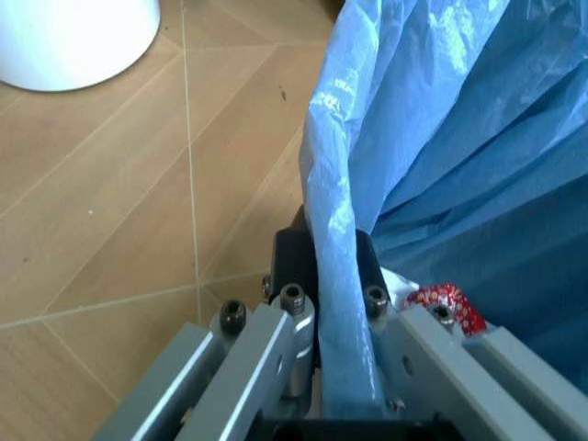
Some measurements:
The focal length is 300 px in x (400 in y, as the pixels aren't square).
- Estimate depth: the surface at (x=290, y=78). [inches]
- Looks like 24.7 inches.
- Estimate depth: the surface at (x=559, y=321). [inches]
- Looks like 7.0 inches.
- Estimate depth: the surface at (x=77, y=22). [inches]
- Looks like 18.7 inches.
